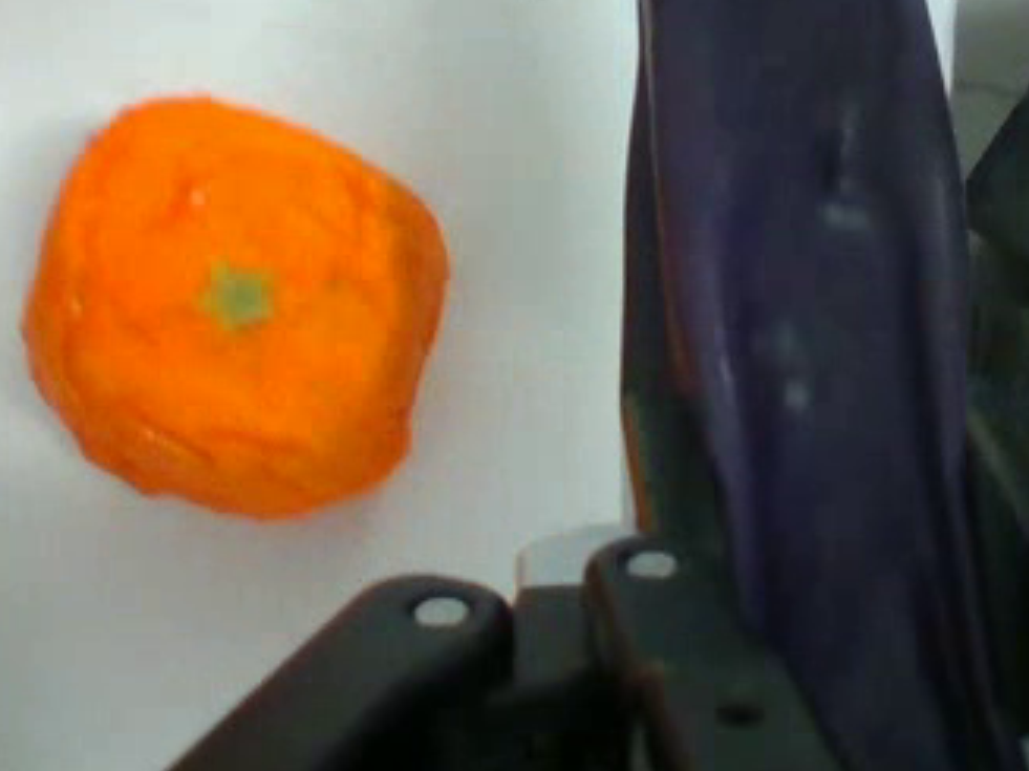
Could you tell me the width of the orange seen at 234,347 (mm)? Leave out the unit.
56
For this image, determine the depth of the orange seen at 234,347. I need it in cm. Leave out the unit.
25.8
